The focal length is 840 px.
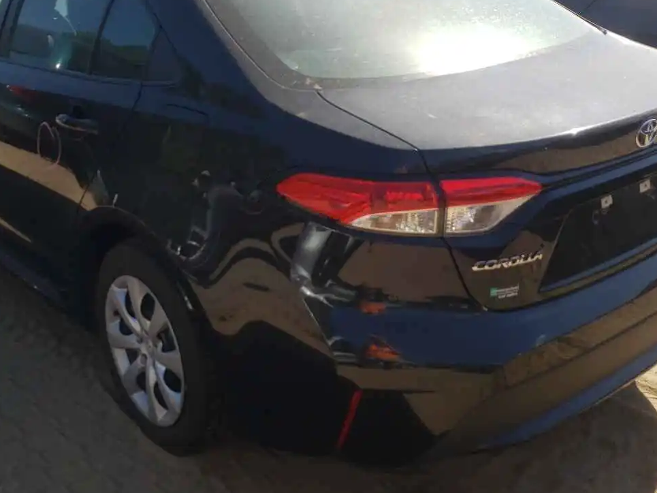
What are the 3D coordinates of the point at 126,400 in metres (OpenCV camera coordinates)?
(-0.70, 0.53, 2.91)

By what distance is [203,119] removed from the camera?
237cm

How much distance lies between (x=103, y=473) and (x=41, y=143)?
118cm

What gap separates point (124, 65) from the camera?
271 cm

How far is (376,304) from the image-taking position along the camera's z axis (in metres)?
2.07

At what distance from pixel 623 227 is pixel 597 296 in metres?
0.22

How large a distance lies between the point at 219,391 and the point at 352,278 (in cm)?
67

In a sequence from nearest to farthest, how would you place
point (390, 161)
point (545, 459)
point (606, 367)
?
point (390, 161)
point (606, 367)
point (545, 459)

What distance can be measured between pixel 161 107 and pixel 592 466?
5.89ft

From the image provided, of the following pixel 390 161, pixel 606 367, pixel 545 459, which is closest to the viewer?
pixel 390 161

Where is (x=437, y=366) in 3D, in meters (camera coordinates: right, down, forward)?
(0.26, 0.29, 2.08)

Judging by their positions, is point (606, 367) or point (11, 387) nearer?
point (606, 367)

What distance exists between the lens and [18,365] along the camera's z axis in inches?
133

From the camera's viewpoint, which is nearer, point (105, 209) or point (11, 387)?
point (105, 209)

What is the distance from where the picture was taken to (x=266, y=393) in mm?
2333

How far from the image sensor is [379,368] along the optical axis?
210 centimetres

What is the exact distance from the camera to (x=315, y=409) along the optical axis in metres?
2.24

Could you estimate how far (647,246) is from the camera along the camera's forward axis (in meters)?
2.50

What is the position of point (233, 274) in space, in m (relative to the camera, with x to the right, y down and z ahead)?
(-0.26, 0.08, 2.28)

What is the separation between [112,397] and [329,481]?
2.86 feet

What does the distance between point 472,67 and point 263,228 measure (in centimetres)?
86

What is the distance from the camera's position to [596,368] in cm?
238
